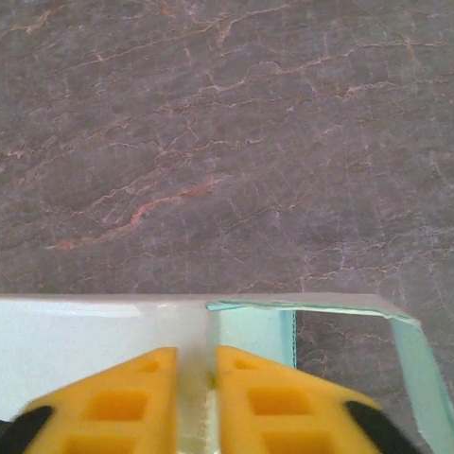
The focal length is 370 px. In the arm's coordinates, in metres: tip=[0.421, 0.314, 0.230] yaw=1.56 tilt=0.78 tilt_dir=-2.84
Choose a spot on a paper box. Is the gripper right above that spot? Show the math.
Paper box: at (31, 351)
Where the gripper would land: (273, 341)
Gap right in the image ≈ -0.060 m
Gap up in the image ≈ 0.001 m
Image right, in the arm's axes = (cos(yaw), sin(yaw)) = (cos(1.56), sin(1.56)) = (0.011, 1.000)
Image up, in the arm's axes = (-sin(yaw), cos(yaw)) = (-1.000, 0.011)
Move = gap right × image right + gap up × image up = -0.060 × (0.011, 1.000) + 0.001 × (-1.000, 0.011) = (-0.002, -0.060) m
New position = tip + move = (0.421, 0.314) + (-0.002, -0.060) = (0.419, 0.254) m
Distance to move = √((-0.002)² + (-0.060)²) = 0.060 m
Lined up (within 0.02 m)? 0.060 ≥ 0.02, so no
